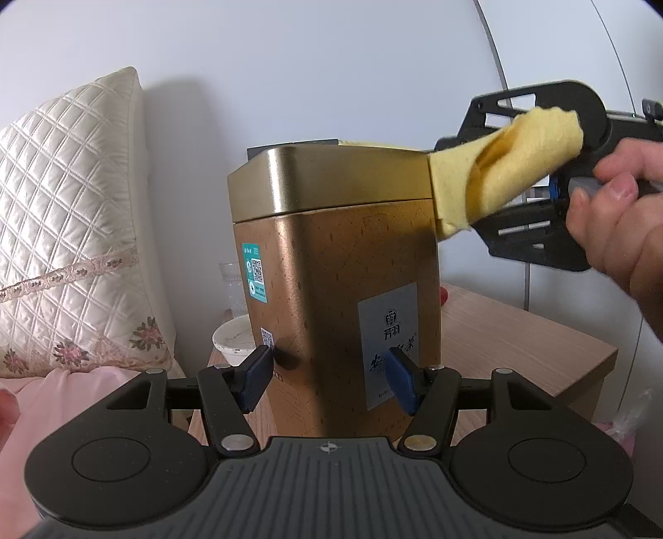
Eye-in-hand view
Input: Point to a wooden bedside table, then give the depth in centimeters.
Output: <518, 332>, 30.3 centimetres
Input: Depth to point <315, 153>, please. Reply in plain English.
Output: I'd say 12.0 centimetres.
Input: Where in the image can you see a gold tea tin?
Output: <336, 265>
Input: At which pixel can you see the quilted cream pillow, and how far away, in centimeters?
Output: <71, 224>, 33.5 centimetres
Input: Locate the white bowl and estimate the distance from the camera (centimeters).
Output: <234, 338>, 36.5 centimetres
